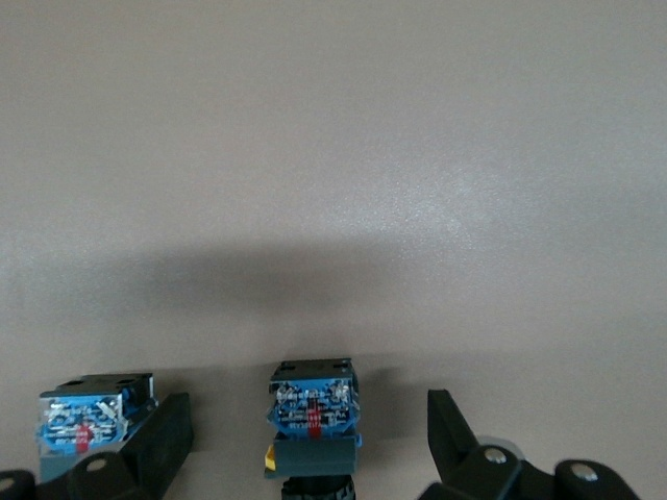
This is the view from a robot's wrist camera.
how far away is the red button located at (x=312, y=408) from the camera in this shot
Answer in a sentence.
In this image, the depth of the red button located at (x=312, y=408) is roughly 6.3in.
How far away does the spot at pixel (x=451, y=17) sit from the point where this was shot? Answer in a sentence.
The spot at pixel (x=451, y=17) appears at a camera distance of 7.1in.
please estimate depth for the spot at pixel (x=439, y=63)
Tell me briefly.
The spot at pixel (x=439, y=63) is at a depth of 7.2in.
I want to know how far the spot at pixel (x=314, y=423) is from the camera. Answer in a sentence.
Measured from the camera, the spot at pixel (x=314, y=423) is 6.3in away.
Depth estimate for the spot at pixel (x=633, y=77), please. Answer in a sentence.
The camera sees the spot at pixel (x=633, y=77) at a depth of 7.1in.
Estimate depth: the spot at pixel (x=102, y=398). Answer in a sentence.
From the lens, the spot at pixel (x=102, y=398) is about 6.4in away.
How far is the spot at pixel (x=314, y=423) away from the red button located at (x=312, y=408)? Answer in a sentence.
Taking depth into account, the spot at pixel (x=314, y=423) and the red button located at (x=312, y=408) are 0.2in apart.
